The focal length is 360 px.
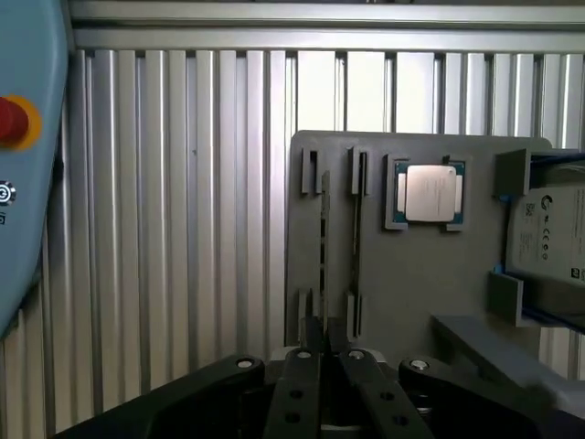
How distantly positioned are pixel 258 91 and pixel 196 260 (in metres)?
0.145

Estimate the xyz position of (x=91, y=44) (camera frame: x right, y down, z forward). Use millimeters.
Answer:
(-161, -144, 286)

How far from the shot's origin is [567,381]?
0.163 m

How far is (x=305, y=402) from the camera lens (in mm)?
81

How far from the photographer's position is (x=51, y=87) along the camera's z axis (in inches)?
9.69

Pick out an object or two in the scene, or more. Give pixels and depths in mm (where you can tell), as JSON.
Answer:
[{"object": "red button", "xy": [12, 123]}, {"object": "ram", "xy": [324, 255]}, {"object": "CPU chip", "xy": [430, 192], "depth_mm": 268}, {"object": "hard drive", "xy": [547, 229], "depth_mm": 235}, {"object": "pale blue panel", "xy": [27, 202], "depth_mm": 250}, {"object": "fixture", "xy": [401, 274], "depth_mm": 284}]

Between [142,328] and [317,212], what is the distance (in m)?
0.172

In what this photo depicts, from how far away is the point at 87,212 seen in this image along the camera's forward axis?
0.952 ft

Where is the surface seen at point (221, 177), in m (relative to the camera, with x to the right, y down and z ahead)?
(-0.056, -0.037, 0.290)

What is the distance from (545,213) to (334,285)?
0.154 meters

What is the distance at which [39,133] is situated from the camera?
24.6 centimetres

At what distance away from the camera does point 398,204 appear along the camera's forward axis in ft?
0.885

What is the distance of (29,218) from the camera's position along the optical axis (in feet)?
0.825

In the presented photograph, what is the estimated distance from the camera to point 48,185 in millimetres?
257

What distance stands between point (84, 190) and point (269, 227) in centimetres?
15.3

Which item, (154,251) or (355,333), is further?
(154,251)

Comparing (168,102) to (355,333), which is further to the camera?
(168,102)
